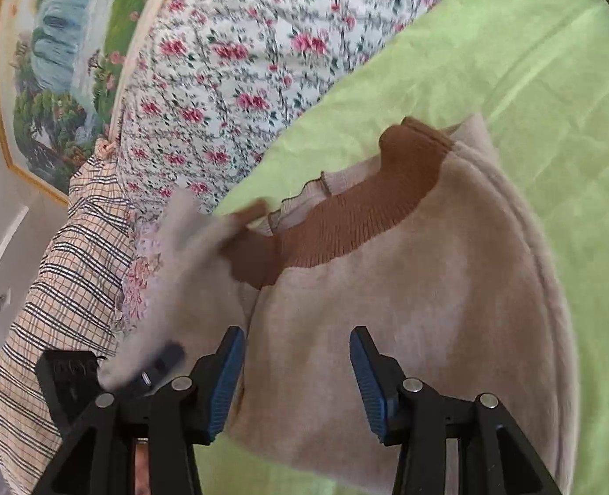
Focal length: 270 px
Find the depth of the point at x=365, y=35. Give it in cm. Answer: 29.8 centimeters
depth of the point at x=269, y=164
Give it in cm. Answer: 48.1 centimeters
Looking at this photo, what's the depth of the floral quilt at x=255, y=62, in cm? Answer: 36.1 centimeters
